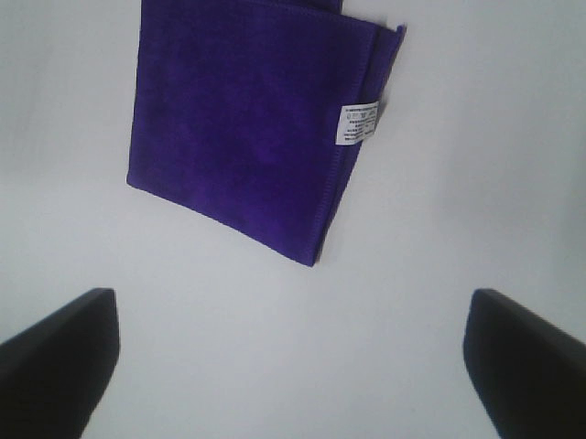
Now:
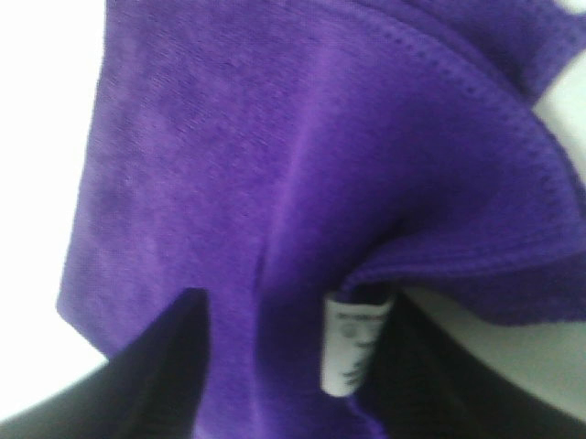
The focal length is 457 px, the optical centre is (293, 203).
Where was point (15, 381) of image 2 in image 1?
[61, 214]
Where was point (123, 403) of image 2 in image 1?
on the gripper
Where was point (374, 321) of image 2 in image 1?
moved
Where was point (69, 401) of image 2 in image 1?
on the gripper
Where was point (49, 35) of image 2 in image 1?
[106, 29]
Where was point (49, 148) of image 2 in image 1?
[100, 80]
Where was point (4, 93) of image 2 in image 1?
[74, 55]
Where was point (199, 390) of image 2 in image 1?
on the gripper
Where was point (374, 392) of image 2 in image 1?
moved
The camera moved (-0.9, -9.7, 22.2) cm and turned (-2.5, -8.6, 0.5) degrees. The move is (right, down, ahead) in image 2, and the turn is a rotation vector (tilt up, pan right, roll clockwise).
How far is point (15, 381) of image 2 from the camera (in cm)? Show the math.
Match in image 1: (61, 214)
Lens distortion: small
Corrected for the turn = (61, 214) rotated by (2.5, 8.6, -0.5) degrees = (142, 196)
Disparity in y = 196 − 381 = -185 px
Pixels from centre = 196 − 203 = -7 px
Depth = (focal length × move down − pixels from centre × move ahead) / disparity = (457 × (-9.7) − (-7) × 22.2) / (-185) = (-4432.9 − (-155.4)) / (-185) = -4277.5 / (-185) = 23.1 cm
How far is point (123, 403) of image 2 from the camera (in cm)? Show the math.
Match in image 1: it moves with the camera, so can't triangulate
Depth by eye ≈ 6.9 cm
